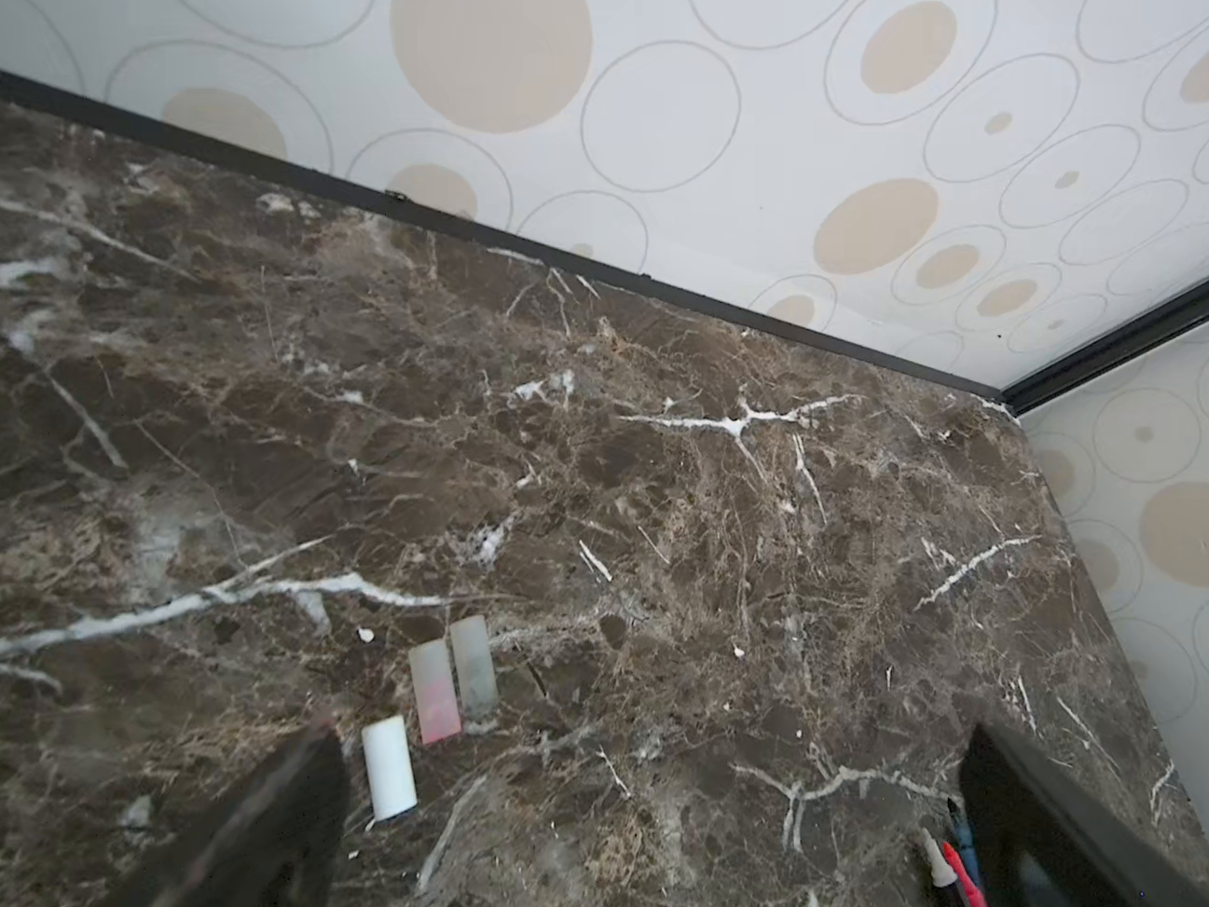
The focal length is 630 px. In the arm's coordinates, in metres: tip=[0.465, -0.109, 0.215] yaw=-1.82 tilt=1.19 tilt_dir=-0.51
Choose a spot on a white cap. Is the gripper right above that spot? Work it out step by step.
White cap: pixel (390, 766)
Going straight down, the gripper lands at: (354, 843)
Error right in the picture ≈ 0.004 m
Error up in the picture ≈ 0.023 m
Picture right, in the arm's axes = (cos(yaw), sin(yaw)) = (cos(-1.82), sin(-1.82)) = (-0.247, -0.969)
Picture up, in the arm's axes = (-sin(yaw), cos(yaw)) = (0.969, -0.247)
Move = error right × picture right + error up × picture up = 0.004 × (-0.247, -0.969) + 0.023 × (0.969, -0.247) = (0.021, -0.010) m
Goal = tip + move = (0.465, -0.109) + (0.021, -0.010) = (0.486, -0.119) m
Length of the move = √(0.021² + (-0.010)²) = 0.023 m
Lined up (within 0.02 m)? 0.023 ≥ 0.02, so no
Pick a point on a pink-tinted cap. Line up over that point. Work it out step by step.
Pink-tinted cap: pixel (435, 695)
Going straight down, the gripper lands at: (354, 843)
Error right in the picture ≈ 0.016 m
Error up in the picture ≈ 0.047 m
Picture right, in the arm's axes = (cos(yaw), sin(yaw)) = (cos(-1.82), sin(-1.82)) = (-0.247, -0.969)
Picture up, in the arm's axes = (-sin(yaw), cos(yaw)) = (0.969, -0.247)
Move = error right × picture right + error up × picture up = 0.016 × (-0.247, -0.969) + 0.047 × (0.969, -0.247) = (0.042, -0.027) m
Goal = tip + move = (0.465, -0.109) + (0.042, -0.027) = (0.507, -0.136) m
Length of the move = √(0.042² + (-0.027)²) = 0.050 m
Already lined up (within 0.02 m)? 0.050 ≥ 0.02, so no
